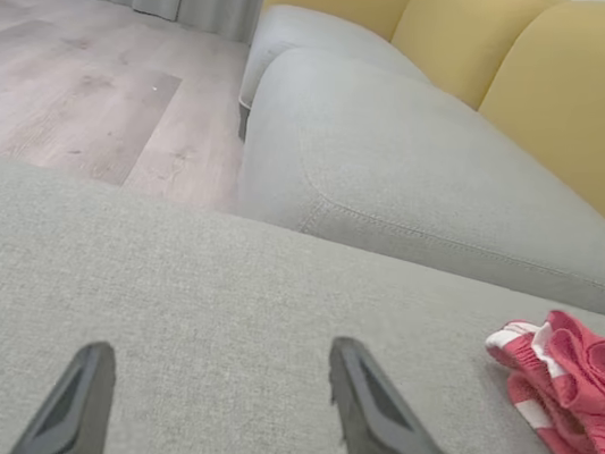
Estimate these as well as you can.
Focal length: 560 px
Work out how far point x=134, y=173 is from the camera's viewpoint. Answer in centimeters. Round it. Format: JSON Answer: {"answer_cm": 139}
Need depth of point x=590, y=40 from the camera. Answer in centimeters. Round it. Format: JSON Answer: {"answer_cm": 134}
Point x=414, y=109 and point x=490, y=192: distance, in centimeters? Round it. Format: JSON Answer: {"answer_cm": 42}
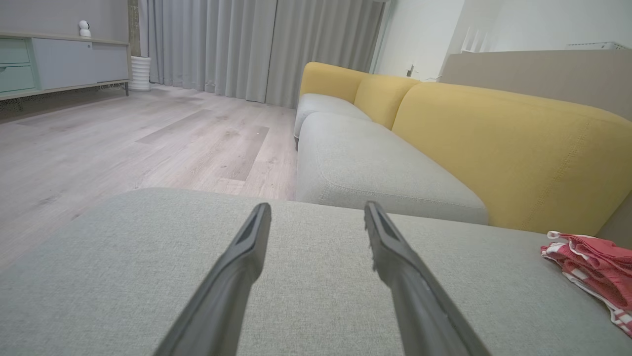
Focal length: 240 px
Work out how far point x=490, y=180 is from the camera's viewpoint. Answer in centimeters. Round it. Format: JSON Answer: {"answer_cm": 80}
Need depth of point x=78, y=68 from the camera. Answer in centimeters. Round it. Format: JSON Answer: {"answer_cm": 177}
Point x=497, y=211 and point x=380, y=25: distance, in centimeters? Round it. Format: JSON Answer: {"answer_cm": 347}
